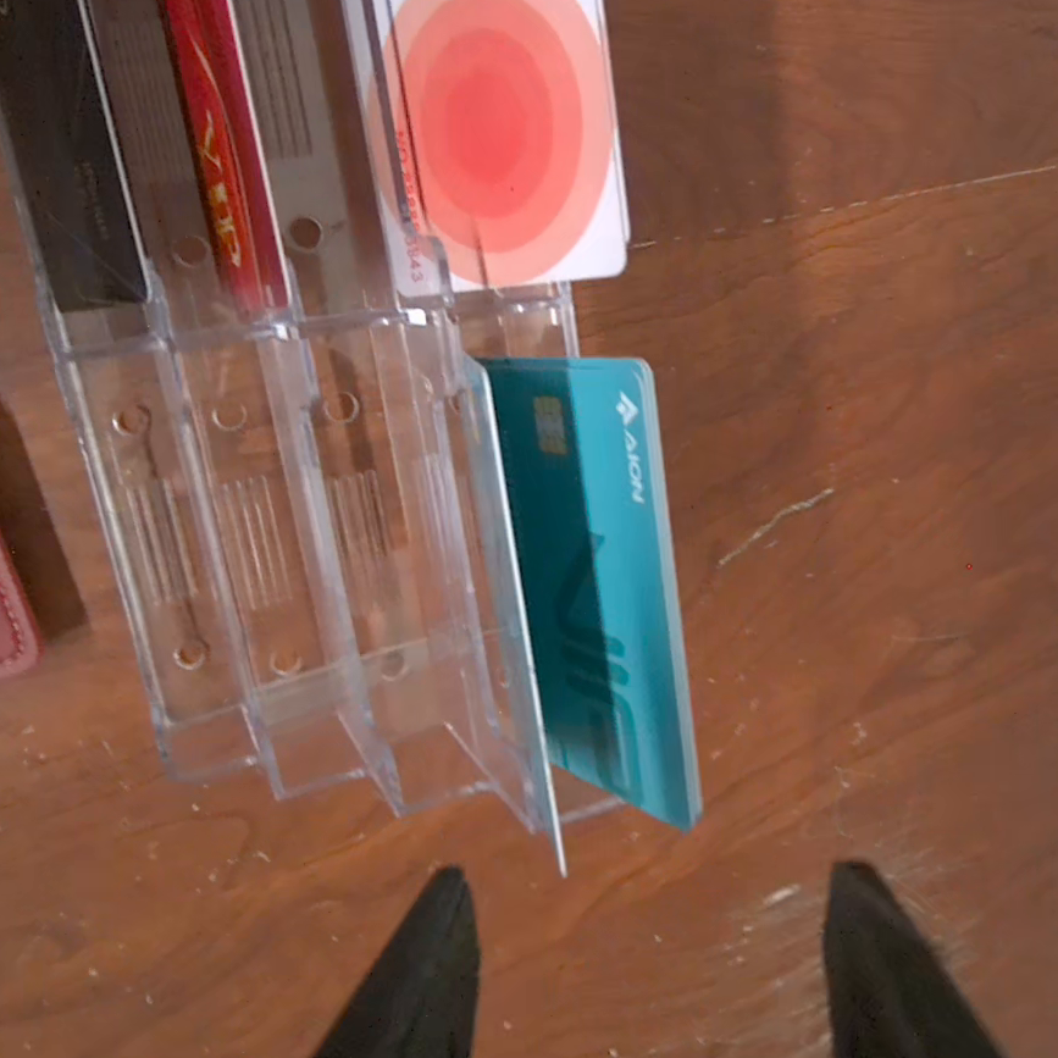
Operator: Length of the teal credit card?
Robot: 88mm.
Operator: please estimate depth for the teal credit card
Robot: The camera is 154mm from the teal credit card.
